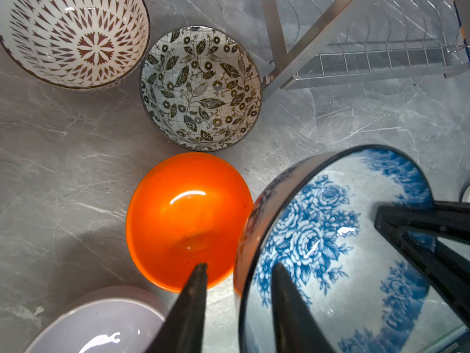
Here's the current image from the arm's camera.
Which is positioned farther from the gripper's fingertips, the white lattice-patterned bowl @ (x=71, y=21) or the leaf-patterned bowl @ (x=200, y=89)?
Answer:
white lattice-patterned bowl
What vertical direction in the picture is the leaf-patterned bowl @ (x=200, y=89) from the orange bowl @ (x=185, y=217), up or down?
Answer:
up
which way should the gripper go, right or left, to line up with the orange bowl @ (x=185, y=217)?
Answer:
left
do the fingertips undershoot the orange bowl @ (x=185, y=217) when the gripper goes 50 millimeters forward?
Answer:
Yep.
